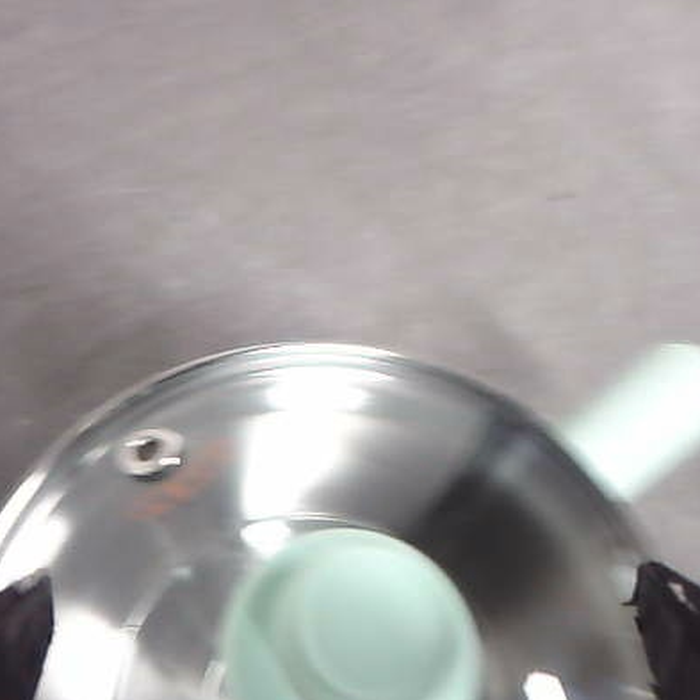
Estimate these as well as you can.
Operator: If this picture were rotated 90 degrees clockwise, which of the lid or the mint-green knob would be further left?
[1] the mint-green knob
[2] the lid
Robot: 1
Operator: If objects were handed over in order from the top of the image to the bottom, which of the lid or the mint-green knob would be handed over last?
[1] the lid
[2] the mint-green knob
Robot: 2
Operator: Relative to the mint-green knob, does the lid belong to the background or the foreground of the shot?
[1] the background
[2] the foreground
Robot: 1
